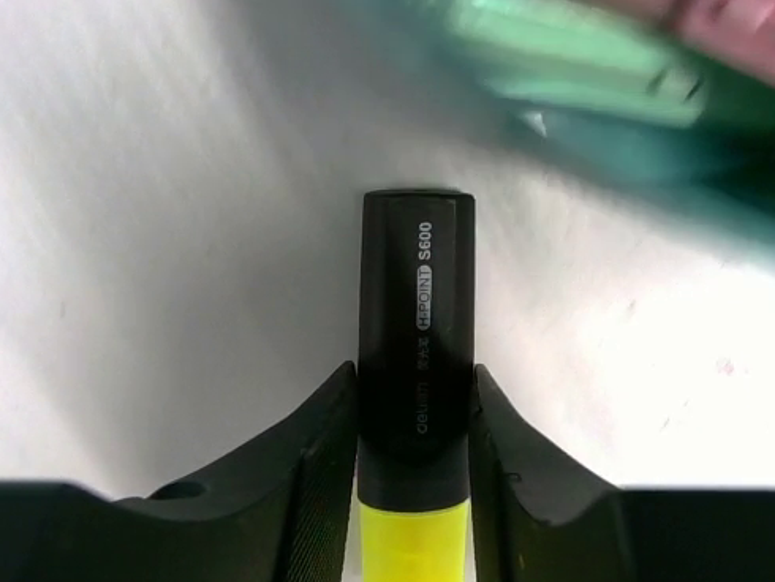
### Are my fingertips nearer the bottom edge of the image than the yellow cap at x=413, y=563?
No

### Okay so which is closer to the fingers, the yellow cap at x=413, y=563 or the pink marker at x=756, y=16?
The yellow cap

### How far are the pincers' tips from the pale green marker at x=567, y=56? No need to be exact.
Approx. 9 centimeters

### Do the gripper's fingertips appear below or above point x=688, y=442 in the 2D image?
Above

